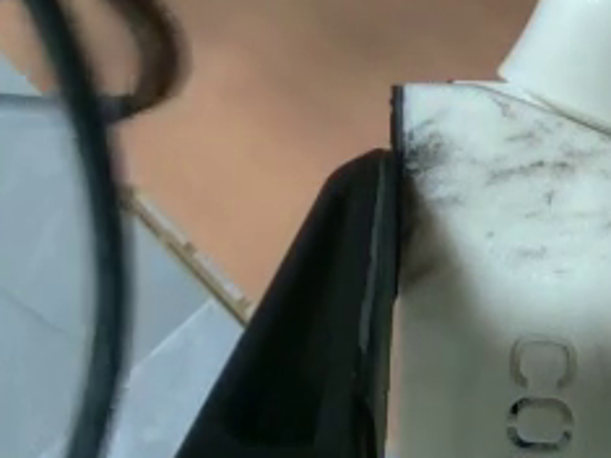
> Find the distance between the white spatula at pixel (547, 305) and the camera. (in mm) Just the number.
117
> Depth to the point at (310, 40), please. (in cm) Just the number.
62.2
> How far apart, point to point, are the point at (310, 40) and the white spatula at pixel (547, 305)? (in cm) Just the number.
52.7
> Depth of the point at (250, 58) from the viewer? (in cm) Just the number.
63.2
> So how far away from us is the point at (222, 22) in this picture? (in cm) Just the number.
66.6
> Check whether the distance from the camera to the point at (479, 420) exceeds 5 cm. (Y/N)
Y
